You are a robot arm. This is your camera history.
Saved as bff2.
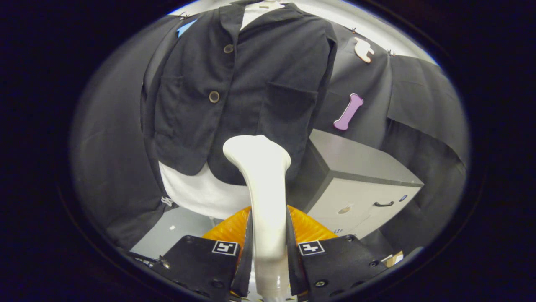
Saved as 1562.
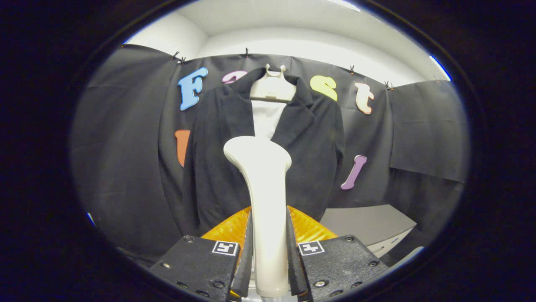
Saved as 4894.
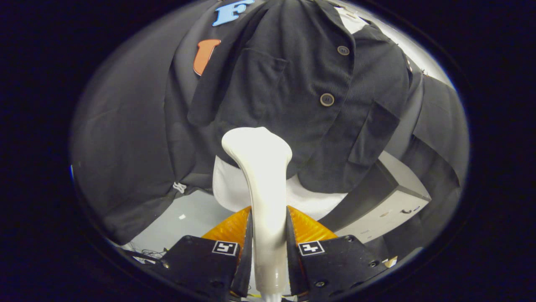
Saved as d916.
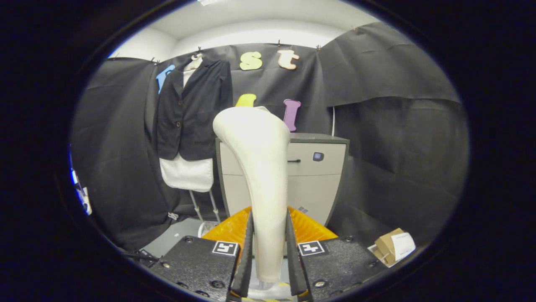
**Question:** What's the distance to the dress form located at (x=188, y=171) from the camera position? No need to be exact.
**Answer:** Approximately 57 centimeters.

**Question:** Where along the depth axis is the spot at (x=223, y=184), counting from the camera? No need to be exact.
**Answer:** Approximately 53 centimeters.

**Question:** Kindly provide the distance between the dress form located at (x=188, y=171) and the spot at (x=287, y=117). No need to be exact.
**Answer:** Approximately 86 centimeters.

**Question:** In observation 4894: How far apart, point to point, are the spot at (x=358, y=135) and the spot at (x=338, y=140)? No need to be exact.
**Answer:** Approximately 4 centimeters.

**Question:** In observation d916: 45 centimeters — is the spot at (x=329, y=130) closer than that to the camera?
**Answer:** No.

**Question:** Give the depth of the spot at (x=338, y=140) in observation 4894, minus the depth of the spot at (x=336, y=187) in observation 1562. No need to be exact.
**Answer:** -62 centimeters.

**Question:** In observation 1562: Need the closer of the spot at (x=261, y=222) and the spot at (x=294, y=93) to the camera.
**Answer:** The spot at (x=261, y=222).

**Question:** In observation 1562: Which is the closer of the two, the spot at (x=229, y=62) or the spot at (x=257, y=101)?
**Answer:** The spot at (x=257, y=101).

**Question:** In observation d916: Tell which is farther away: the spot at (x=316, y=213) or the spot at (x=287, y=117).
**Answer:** The spot at (x=287, y=117).

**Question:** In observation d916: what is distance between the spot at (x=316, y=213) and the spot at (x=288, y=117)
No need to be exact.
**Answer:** Approximately 84 centimeters.

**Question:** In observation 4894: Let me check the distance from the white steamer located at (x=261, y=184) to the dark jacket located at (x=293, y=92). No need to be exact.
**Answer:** Approximately 16 centimeters.

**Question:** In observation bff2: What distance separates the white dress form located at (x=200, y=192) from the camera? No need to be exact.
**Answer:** Approximately 32 centimeters.

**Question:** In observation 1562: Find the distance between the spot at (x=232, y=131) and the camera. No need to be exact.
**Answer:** Approximately 30 centimeters.

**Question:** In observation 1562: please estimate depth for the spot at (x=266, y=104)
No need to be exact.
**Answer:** Approximately 32 centimeters.

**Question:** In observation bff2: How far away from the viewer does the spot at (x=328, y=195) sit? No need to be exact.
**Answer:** Approximately 24 centimeters.

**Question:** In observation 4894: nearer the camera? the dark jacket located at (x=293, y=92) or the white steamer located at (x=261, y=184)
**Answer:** The white steamer.

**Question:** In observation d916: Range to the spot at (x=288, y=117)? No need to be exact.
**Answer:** Approximately 108 centimeters.

